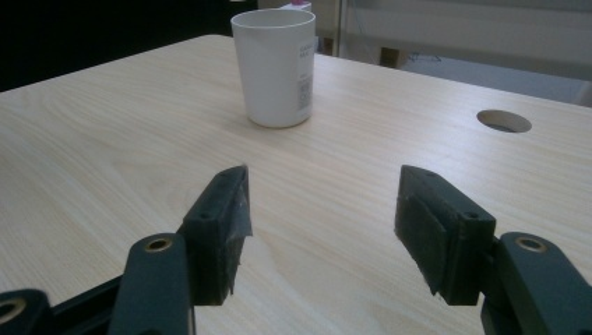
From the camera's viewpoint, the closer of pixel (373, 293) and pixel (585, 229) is pixel (373, 293).
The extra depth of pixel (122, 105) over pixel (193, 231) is 11.4 inches.
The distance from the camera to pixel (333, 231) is 7.8 inches.
